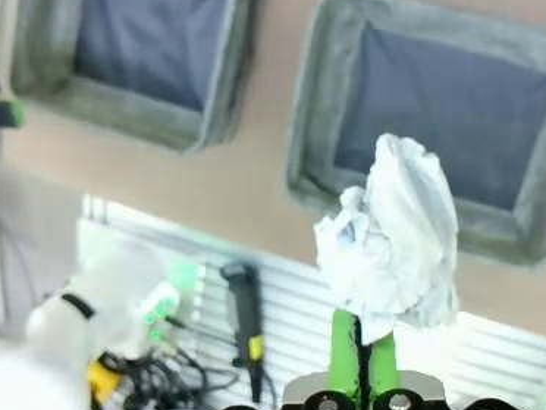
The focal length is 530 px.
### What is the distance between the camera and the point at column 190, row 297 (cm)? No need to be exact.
88 cm, roughly.

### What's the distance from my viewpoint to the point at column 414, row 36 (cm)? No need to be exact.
It's 52 cm away.

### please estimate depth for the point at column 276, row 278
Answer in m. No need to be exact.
0.84 m.

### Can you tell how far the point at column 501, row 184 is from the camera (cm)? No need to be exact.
Approximately 54 cm.

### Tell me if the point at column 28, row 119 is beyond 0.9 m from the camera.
No

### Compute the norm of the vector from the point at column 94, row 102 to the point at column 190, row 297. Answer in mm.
My estimate is 371 mm.

